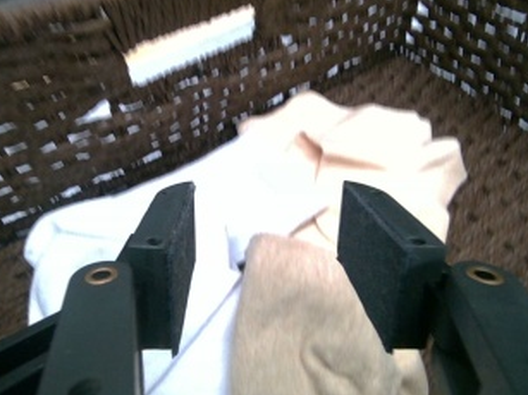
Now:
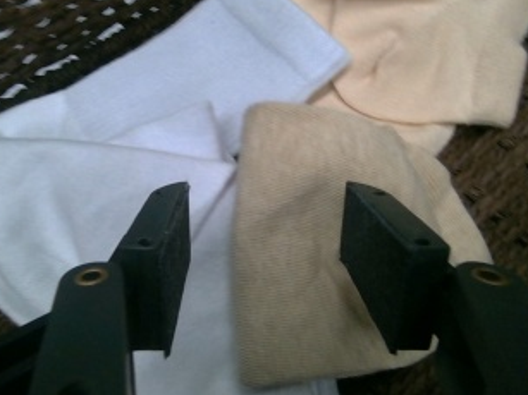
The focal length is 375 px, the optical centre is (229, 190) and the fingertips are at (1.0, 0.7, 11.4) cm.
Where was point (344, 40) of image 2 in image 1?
[325, 188]
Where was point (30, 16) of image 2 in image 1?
[105, 146]
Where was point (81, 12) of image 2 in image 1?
[137, 144]
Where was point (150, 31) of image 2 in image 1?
[182, 160]
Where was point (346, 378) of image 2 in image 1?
out of view
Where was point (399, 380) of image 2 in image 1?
out of view
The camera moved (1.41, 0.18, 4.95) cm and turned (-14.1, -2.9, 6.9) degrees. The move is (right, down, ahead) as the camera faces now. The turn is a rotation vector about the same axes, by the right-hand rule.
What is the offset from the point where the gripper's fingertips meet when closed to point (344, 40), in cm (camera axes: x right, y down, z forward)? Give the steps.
Same point in image 1: (325, 188)
Lens distortion: small
Corrected for the turn = (325, 188) rotated by (14.1, 2.9, -6.9) degrees = (343, 80)
Disparity in y = 80 - 40 = 40 px
Pixels from centre = 80 - 190 = -110 px
Depth = (focal length * move down - pixels from centre * move ahead) / disparity = (375 * 0.18 - (-110) * 4.95) / 40 = (67.5 - (-544.5)) / 40 = 612 / 40 = 15.3 cm
Right of the camera = (x - centre x) * depth / focal length = (344 - 229) * 15.3 / 375 = 4.7 cm
Down from the camera = (y - centre y) * depth / focal length = (40 - 190) * 15.3 / 375 = -6.1 cm
From the fingertips = (right, down, depth) - fingertips = (4.7, -6.1, 15.3) - (1.0, 0.7, 11.4) = (3.7, -6.8, 3.9) cm
Would closing now pinch that exact spot? no
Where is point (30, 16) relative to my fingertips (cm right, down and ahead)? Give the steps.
Same point in image 1: (105, 146)
Lens distortion: small
Corrected for the turn = (105, 146) rotated by (14.1, 2.9, -6.9) degrees = (109, 65)
Disparity in x = 109 - 30 = 79 px
Pixels from centre = 109 - 229 = -120 px
Depth = (focal length * move right - pixels from centre * move ahead) / disparity = (375 * 1.41 - (-120) * 4.95) / 79 = (528.75 - (-594)) / 79 = 1122.75 / 79 = 14.2 cm
Right of the camera = (x - centre x) * depth / focal length = (30 - 229) * 14.2 / 375 = -7.5 cm
Down from the camera = (y - centre y) * depth / focal length = (16 - 190) * 14.2 / 375 = -6.6 cm
From the fingertips = (right, down, depth) - fingertips = (-7.5, -6.6, 14.2) - (1.0, 0.7, 11.4) = (-8.5, -7.3, 2.8) cm
Would closing now pinch that exact spot? no
